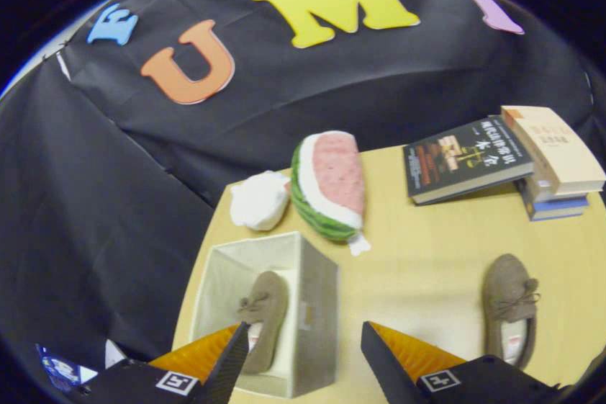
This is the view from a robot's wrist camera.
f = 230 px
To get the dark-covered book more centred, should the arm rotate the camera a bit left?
No

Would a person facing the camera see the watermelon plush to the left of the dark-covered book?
No

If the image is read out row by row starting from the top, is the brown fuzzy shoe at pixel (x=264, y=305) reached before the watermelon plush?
No

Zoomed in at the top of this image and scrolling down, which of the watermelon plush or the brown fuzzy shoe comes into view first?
The watermelon plush

